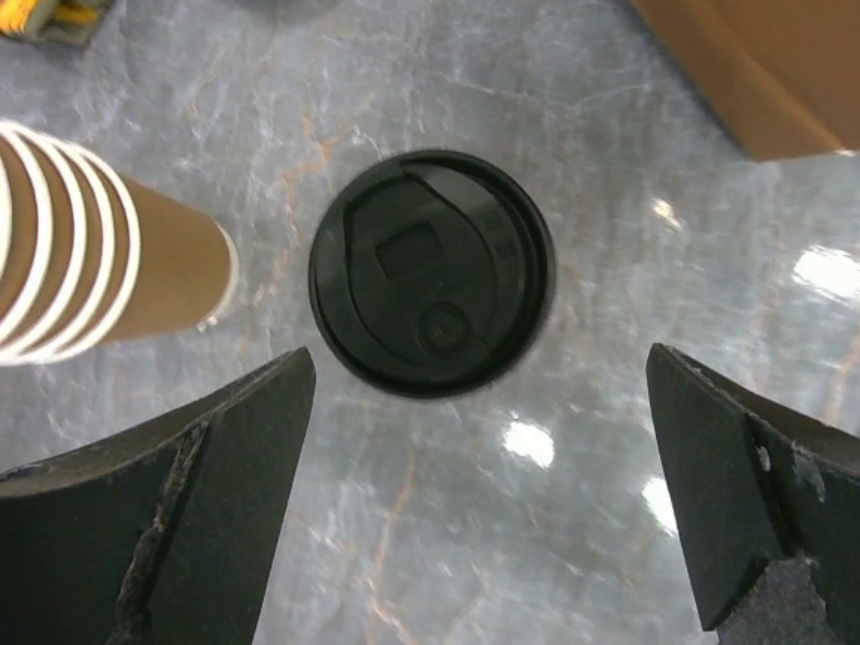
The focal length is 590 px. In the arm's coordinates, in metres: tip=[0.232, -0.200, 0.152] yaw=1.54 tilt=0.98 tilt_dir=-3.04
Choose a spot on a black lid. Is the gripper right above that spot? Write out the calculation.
Black lid: at (432, 265)
Going straight down, the gripper lands at: (507, 357)
Offset right in the picture ≈ -0.023 m
Offset up in the picture ≈ 0.030 m
Picture right, in the arm's axes = (cos(yaw), sin(yaw)) = (cos(1.54), sin(1.54)) = (0.031, 1.000)
Picture up, in the arm's axes = (-sin(yaw), cos(yaw)) = (-1.000, 0.031)
Move = offset right * picture right + offset up * picture up = -0.023 * (0.031, 1.000) + 0.030 * (-1.000, 0.031) = (-0.031, -0.022) m
New position = tip + move = (0.232, -0.200) + (-0.031, -0.022) = (0.201, -0.222) m
Distance to move = sqrt((-0.031)^2 + (-0.022)^2) = 0.038 m
Lined up (within 0.02 m)? 0.038 >= 0.02, so no
